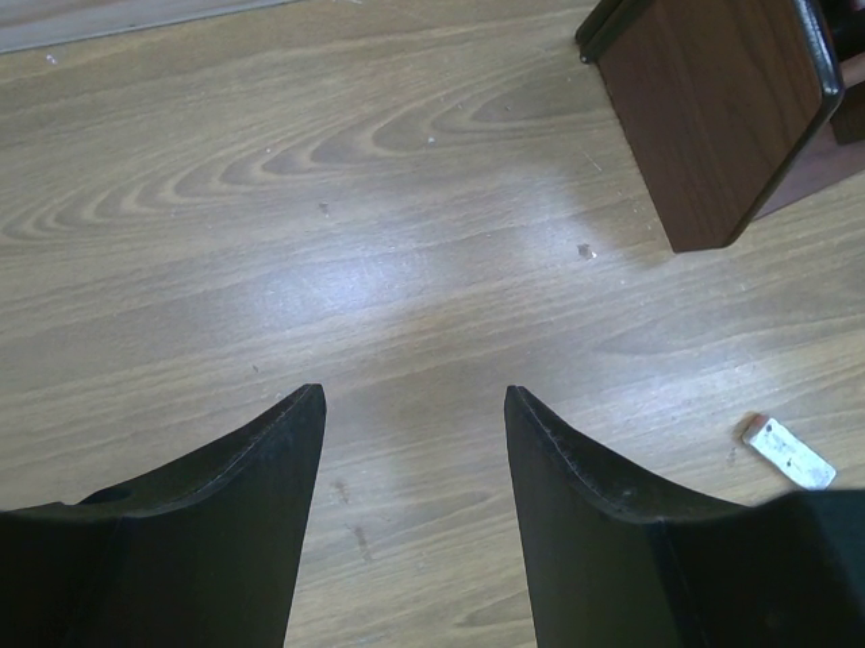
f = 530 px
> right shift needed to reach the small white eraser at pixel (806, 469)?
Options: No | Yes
Yes
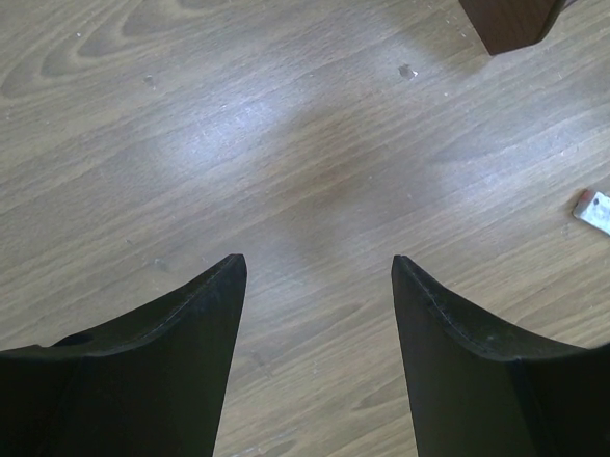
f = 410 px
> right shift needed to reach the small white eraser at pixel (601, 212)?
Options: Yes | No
Yes
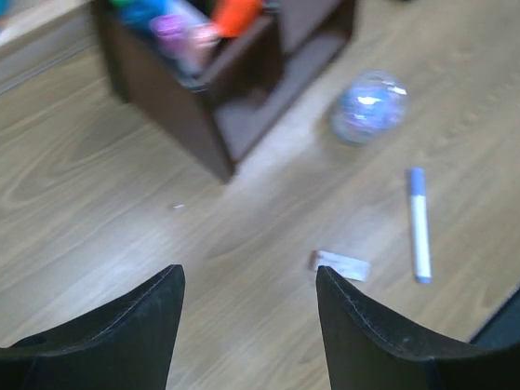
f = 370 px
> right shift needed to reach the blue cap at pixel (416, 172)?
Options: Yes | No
Yes
